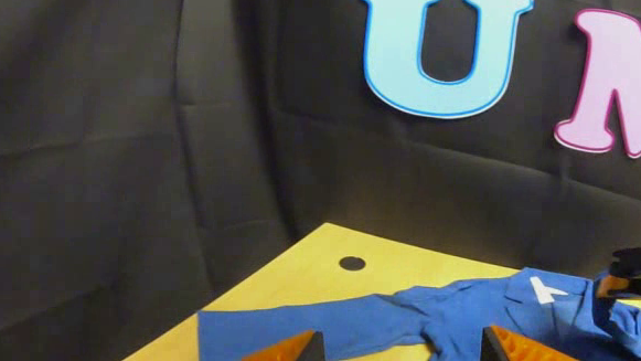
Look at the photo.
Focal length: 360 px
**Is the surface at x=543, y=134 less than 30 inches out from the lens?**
yes

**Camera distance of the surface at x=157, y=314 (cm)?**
81 centimeters

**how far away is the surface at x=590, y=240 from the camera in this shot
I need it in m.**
0.53 meters

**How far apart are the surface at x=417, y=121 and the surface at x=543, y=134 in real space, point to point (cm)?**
24 centimeters

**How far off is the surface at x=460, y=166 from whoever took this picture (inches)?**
25 inches

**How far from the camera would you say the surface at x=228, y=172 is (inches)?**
35 inches

